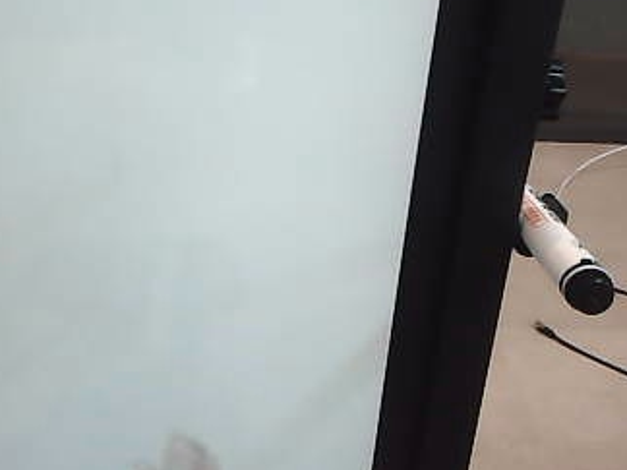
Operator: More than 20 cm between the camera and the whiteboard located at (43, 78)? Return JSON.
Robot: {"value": true}
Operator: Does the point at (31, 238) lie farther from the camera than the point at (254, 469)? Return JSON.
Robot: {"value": false}
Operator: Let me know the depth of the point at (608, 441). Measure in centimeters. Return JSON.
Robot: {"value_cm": 153.4}
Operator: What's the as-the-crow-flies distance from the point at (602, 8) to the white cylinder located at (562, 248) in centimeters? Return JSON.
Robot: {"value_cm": 244.1}
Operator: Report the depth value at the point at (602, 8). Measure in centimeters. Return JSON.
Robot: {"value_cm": 253.0}
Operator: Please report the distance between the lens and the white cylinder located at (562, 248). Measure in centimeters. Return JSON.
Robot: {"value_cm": 29.6}
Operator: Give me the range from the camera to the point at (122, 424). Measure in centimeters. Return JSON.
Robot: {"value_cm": 36.2}
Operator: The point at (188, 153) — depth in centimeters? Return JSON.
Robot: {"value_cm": 30.7}
